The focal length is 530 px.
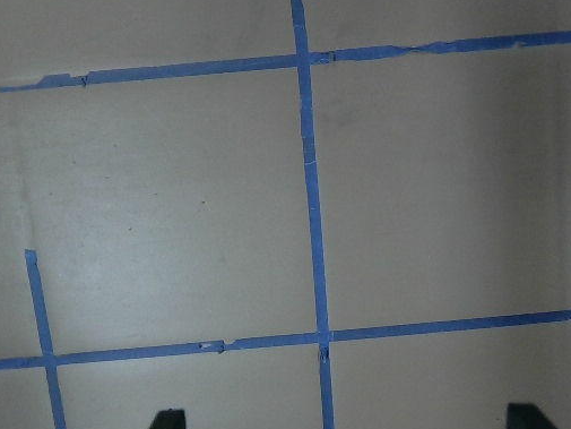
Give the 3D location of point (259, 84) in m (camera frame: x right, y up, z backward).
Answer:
(-0.021, 0.107, -0.437)

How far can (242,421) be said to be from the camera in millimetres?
482

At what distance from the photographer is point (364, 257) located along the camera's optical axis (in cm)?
45.8

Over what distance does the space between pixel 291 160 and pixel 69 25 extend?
20.8 cm

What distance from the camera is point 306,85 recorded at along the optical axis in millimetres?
437

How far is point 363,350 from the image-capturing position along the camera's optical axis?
47.0 cm

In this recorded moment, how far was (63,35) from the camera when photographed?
43.4 cm

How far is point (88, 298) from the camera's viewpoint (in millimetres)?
466

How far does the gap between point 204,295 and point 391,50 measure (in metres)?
0.26

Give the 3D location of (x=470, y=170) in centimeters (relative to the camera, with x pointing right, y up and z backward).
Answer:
(15.8, 3.8, -44.5)

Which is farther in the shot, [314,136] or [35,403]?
[35,403]

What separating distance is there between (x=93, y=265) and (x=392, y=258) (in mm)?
261

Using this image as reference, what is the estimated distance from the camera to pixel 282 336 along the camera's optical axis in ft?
1.54

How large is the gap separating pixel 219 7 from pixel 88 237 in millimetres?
221

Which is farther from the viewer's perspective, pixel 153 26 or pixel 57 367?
pixel 57 367

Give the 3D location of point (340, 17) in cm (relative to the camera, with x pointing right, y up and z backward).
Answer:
(4.5, 15.9, -42.9)

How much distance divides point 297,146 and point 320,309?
0.474 ft

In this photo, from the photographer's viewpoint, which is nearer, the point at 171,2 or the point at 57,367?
the point at 171,2

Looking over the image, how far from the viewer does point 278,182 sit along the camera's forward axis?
449mm

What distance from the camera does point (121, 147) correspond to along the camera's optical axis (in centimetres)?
44.6

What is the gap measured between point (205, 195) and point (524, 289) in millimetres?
293
